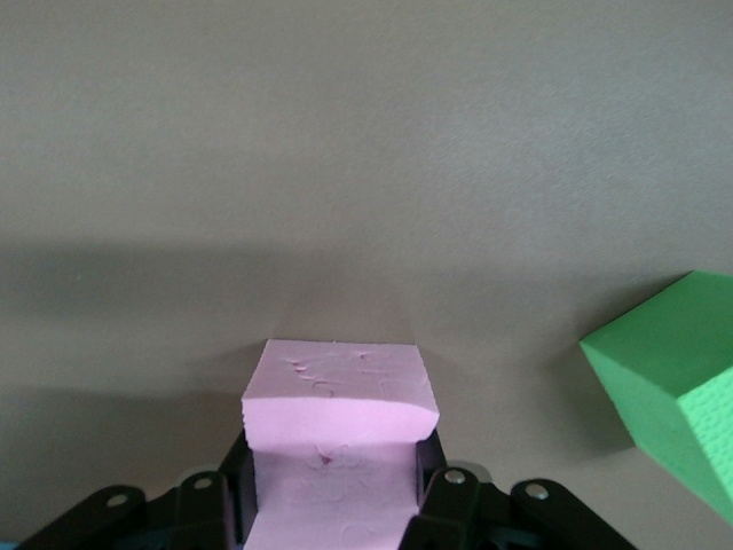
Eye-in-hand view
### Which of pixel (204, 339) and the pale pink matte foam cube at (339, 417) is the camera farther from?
I think pixel (204, 339).

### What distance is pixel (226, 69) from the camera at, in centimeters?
17.3 cm from the camera.

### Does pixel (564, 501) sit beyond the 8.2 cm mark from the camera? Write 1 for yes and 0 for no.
1

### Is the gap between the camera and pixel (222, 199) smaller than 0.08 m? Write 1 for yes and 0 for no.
0

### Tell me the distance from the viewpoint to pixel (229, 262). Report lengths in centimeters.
The camera is 18.2 cm from pixel (229, 262).

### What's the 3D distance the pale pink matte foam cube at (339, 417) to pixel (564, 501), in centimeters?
Roughly 6.1 cm.

